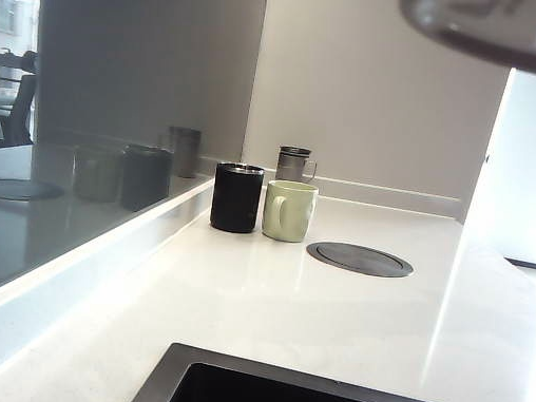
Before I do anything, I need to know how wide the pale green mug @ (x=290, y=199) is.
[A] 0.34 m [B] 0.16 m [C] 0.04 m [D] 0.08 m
[D] 0.08 m

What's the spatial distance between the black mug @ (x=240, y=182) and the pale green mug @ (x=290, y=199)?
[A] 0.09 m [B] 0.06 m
[A] 0.09 m

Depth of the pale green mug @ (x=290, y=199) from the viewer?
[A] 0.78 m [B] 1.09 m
[A] 0.78 m

